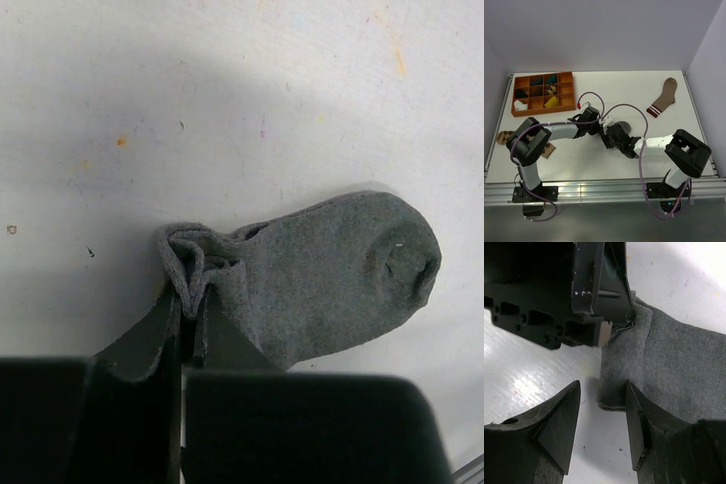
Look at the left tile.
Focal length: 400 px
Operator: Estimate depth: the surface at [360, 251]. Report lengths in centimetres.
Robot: Maybe 20.5 cm.
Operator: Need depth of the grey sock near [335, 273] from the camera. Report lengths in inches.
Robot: It's about 7.9 in away.
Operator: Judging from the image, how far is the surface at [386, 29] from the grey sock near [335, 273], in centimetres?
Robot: I get 11.4 cm.
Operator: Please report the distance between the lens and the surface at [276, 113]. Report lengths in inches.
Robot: 6.3 in or so.
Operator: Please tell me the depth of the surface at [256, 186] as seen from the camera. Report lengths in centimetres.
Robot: Roughly 16.6 cm.
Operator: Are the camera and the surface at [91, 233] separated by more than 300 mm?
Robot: No
